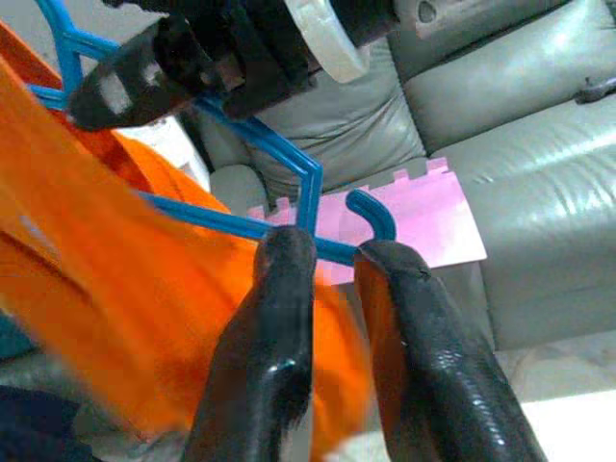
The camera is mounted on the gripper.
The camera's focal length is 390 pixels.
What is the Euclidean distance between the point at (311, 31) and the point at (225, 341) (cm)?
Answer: 11 cm
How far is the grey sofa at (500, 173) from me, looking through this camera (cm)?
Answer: 83 cm
